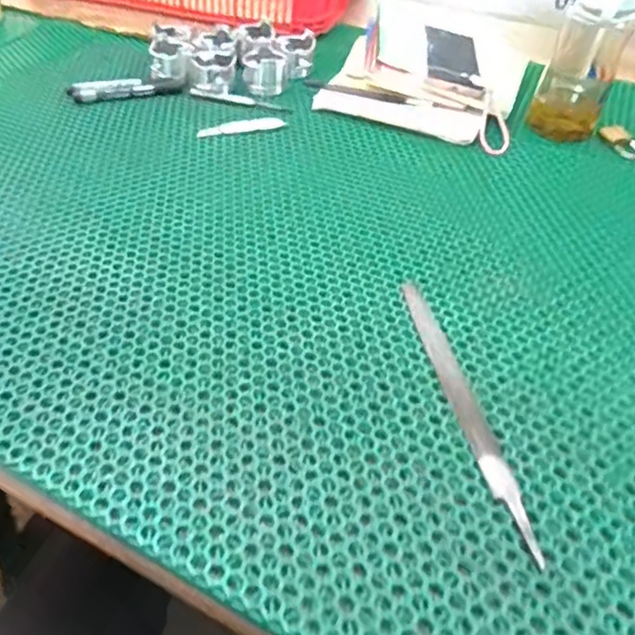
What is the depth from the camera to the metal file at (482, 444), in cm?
46.0
